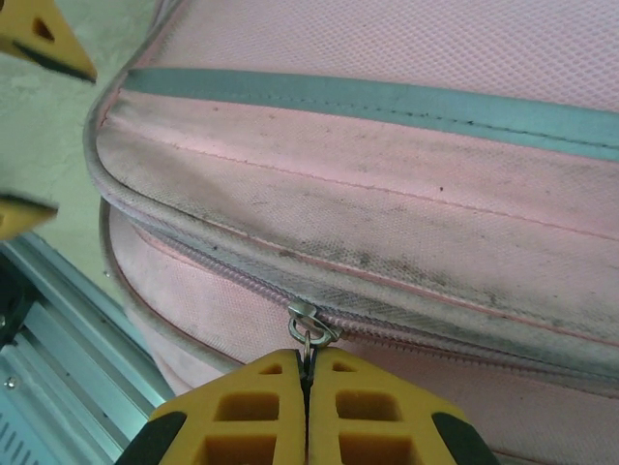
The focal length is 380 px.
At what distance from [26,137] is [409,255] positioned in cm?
39.9

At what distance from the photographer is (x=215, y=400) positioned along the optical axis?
0.07 metres

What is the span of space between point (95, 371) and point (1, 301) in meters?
0.11

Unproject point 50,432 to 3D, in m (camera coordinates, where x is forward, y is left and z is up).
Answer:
(0.281, 0.196, -0.151)

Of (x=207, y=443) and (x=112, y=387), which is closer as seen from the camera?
(x=207, y=443)

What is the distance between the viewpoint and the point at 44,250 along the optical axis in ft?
1.05

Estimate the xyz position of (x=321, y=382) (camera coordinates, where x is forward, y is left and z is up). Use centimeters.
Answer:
(7.3, -0.2, -2.9)

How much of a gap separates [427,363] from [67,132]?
1.185 feet

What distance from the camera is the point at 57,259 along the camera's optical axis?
312 mm

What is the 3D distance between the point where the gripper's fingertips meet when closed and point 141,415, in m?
0.22

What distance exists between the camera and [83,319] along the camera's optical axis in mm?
290

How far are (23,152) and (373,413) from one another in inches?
16.13

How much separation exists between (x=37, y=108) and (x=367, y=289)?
39.8cm

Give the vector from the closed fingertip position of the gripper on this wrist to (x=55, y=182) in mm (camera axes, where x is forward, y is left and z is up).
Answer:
(233, 224, 78)

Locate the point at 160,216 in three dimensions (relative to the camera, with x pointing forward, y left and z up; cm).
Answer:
(11.6, 4.7, 0.5)

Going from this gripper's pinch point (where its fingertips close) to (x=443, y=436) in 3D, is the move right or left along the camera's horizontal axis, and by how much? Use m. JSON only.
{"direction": "right", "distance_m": 0.019}

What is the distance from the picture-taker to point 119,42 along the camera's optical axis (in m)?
0.33

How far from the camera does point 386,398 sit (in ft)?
0.23

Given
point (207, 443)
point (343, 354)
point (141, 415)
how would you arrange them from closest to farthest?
point (207, 443), point (343, 354), point (141, 415)

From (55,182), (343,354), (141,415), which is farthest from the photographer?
(55,182)

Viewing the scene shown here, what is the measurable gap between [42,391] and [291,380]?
12.38 inches

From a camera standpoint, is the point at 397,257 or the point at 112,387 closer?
the point at 397,257

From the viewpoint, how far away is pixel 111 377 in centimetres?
27.1

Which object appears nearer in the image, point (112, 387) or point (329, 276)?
point (329, 276)

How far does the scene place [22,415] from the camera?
29.4 centimetres

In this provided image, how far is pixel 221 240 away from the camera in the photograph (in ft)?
0.36

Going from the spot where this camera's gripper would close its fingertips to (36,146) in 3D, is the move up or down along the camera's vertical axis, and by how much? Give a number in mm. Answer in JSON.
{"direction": "up", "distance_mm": 114}
